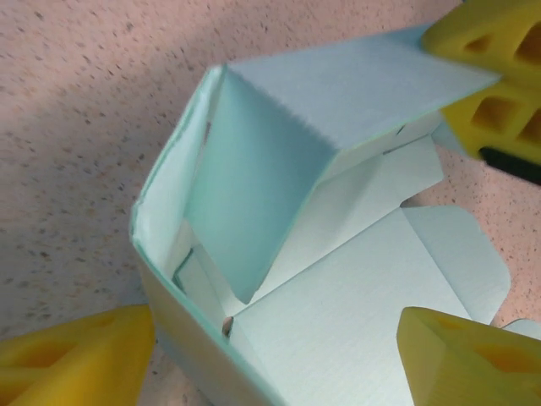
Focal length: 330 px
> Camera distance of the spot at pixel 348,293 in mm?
193 mm
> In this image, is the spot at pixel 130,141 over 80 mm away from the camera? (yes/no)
yes
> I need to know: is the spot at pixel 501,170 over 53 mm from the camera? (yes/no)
yes
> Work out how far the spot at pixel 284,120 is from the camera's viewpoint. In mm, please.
66 mm
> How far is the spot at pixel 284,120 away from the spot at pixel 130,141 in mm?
136 mm
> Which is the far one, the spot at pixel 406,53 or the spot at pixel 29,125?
the spot at pixel 29,125
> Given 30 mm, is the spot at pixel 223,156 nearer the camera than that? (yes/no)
no
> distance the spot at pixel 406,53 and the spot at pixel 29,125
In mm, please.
169 mm
